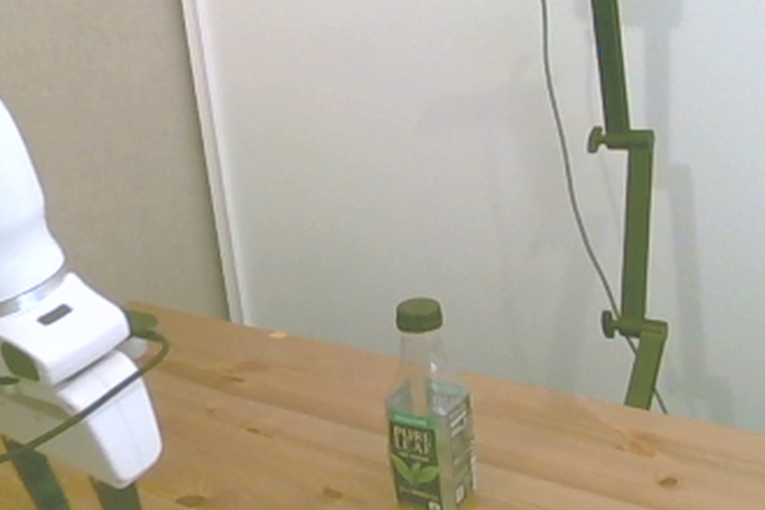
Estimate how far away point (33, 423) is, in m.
0.616
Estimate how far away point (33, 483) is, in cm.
67.8
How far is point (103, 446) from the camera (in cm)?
55.1
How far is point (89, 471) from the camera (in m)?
0.603
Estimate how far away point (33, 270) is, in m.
0.571
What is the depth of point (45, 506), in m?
0.684
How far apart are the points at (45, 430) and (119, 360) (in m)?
0.086
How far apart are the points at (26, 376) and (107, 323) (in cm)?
5.8
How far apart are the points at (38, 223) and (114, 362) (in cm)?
10.0
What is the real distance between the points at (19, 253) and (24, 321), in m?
0.041
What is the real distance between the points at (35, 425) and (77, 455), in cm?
4.5
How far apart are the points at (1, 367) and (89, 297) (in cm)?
6.8
